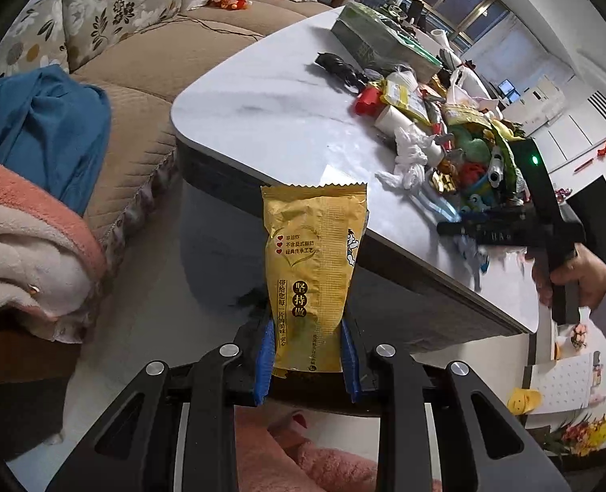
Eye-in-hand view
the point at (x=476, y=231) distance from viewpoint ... 22.0 cm
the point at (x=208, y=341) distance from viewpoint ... 74.4 cm
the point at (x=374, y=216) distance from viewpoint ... 23.0 cm
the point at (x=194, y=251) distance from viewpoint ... 45.0 cm
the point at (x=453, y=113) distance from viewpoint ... 30.9 cm
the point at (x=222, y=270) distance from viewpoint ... 46.0 cm
